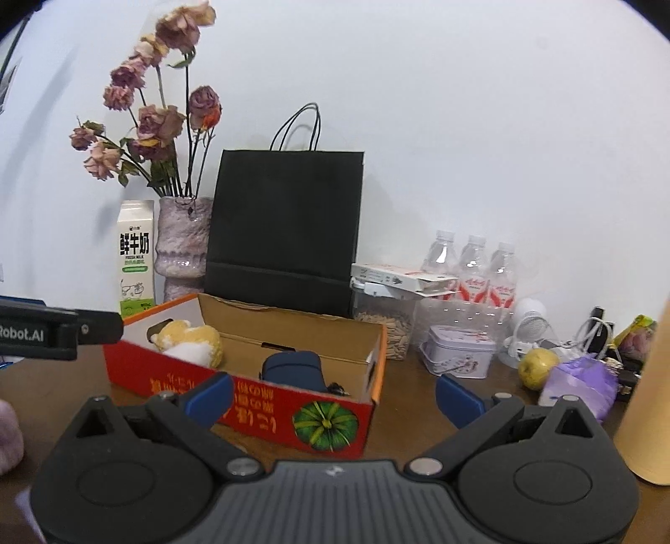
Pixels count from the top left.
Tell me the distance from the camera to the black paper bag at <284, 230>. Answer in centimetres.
47.7
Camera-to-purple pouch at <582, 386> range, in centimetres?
30.8
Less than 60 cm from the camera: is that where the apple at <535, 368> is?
Yes
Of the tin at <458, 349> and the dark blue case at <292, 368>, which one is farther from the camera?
tin
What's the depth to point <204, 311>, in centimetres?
51.1
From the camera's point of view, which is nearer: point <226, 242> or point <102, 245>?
point <226, 242>
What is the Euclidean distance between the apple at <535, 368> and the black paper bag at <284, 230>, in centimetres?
45.1
